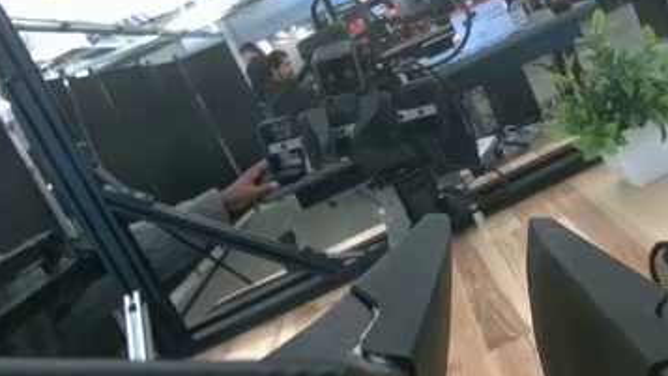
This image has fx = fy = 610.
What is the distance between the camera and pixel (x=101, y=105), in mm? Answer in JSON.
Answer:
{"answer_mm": 3729}
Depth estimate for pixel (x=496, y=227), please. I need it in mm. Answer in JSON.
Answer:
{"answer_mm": 715}
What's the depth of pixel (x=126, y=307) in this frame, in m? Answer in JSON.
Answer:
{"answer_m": 0.790}
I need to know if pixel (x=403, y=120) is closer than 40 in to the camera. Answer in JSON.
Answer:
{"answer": true}
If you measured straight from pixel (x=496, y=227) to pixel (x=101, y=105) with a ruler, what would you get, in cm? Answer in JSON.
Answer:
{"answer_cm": 341.1}
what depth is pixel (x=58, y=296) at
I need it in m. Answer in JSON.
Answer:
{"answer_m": 0.932}
